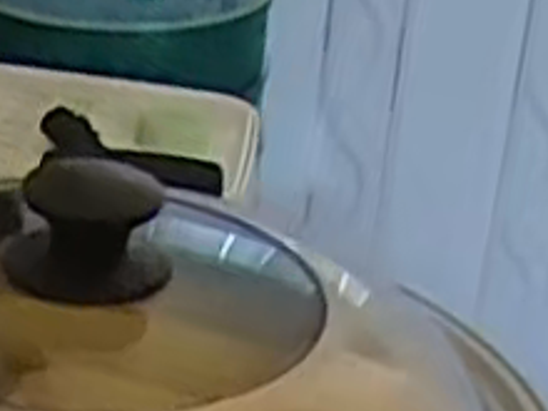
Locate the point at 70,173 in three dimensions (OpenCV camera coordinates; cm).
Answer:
(-7.2, -1.2, 50.6)

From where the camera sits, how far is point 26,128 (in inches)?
35.34

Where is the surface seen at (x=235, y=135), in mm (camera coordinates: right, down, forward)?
(-26, -47, 974)

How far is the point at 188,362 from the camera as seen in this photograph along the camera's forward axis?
577 millimetres

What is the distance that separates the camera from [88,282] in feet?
1.651

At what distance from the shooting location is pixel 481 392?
1.983ft

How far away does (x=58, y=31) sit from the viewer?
1011 millimetres

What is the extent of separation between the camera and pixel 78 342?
1.885 feet

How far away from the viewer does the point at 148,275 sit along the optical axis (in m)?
0.506

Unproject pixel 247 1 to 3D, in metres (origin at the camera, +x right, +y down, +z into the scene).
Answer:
(-0.021, -0.161, 1.130)

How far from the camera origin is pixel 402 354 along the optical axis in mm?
609

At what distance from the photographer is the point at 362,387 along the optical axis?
57.7cm
